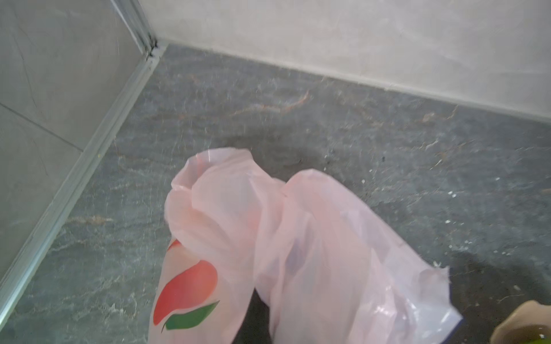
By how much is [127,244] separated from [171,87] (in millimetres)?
291

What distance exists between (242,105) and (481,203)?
485 millimetres

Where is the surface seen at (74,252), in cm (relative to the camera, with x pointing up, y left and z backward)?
(-12.3, 29.7, -28.4)

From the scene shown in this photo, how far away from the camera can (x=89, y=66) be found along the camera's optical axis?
37.2 cm

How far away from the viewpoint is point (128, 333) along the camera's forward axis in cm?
25.4

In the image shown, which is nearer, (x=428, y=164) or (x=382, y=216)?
(x=382, y=216)

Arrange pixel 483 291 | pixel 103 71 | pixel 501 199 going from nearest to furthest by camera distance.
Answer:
pixel 483 291 < pixel 501 199 < pixel 103 71

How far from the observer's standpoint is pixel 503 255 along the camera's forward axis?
32.1cm

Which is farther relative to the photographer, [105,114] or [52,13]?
[105,114]

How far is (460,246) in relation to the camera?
1.056 ft

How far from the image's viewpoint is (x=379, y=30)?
0.370 m

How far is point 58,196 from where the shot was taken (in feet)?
1.149

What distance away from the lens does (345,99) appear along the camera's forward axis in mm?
422

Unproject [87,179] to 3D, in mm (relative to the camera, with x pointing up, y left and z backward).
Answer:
(-26, 318, -326)

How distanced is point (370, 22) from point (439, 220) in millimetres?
358

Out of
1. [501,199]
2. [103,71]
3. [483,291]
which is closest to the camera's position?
[483,291]

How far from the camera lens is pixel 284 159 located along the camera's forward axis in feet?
1.184

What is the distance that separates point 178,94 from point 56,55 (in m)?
0.187

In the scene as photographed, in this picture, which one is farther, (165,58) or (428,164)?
(165,58)

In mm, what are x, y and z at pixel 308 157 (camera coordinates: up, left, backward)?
(12, -64, -365)

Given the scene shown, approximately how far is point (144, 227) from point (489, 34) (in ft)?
2.183

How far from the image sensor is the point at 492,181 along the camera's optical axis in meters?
0.372

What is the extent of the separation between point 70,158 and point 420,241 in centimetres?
65.1
